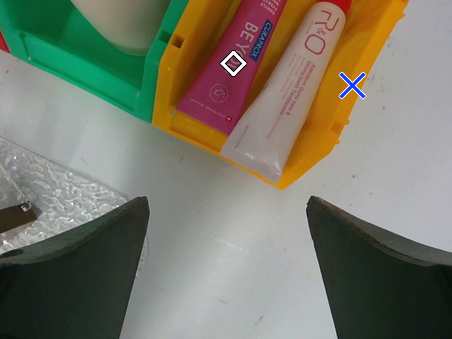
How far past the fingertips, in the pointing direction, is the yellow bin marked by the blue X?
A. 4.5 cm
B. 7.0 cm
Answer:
B. 7.0 cm
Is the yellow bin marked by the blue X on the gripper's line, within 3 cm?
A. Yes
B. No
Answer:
B. No
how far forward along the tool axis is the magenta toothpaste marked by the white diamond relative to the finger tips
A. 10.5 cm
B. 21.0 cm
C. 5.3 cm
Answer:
A. 10.5 cm
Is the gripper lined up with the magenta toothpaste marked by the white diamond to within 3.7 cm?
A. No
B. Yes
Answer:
B. Yes
